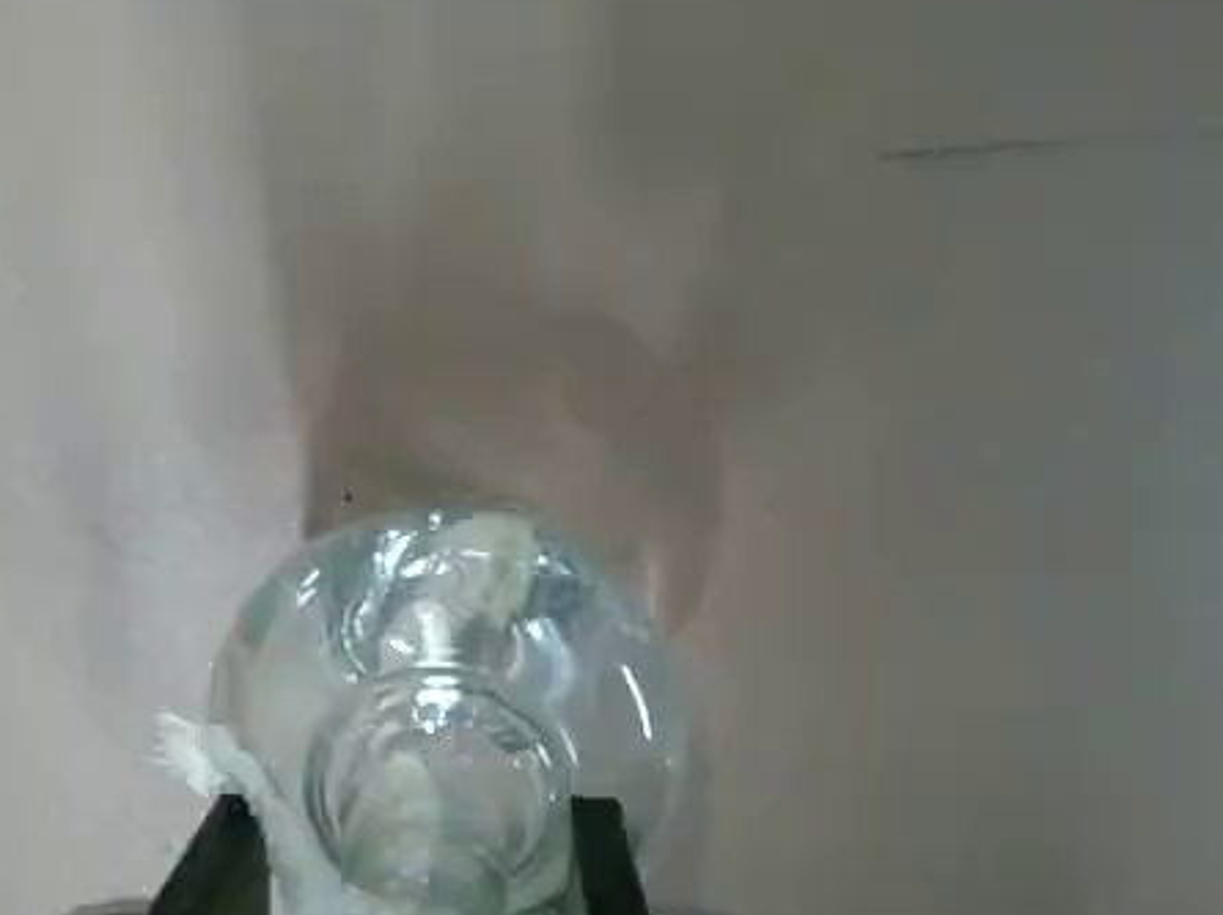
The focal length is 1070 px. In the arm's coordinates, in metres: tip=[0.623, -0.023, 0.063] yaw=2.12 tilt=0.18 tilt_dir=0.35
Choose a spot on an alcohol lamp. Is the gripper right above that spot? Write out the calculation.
Alcohol lamp: at (438, 751)
Where the gripper would land: (421, 847)
Error right in the picture ≈ 0.003 m
Error up in the picture ≈ 0.012 m
Picture right, in the arm's axes = (cos(yaw), sin(yaw)) = (cos(2.12), sin(2.12)) = (-0.522, 0.853)
Picture up, in the arm's axes = (-sin(yaw), cos(yaw)) = (-0.853, -0.522)
Move = error right * picture right + error up * picture up = 0.003 * (-0.522, 0.853) + 0.012 * (-0.853, -0.522) = (-0.012, -0.004) m
Target = tip + move = (0.623, -0.023) + (-0.012, -0.004) = (0.611, -0.027) m
Length of the move = sqrt((-0.012)^2 + (-0.004)^2) = 0.013 m
Lined up (within 0.02 m)? 0.013 < 0.02, so yes
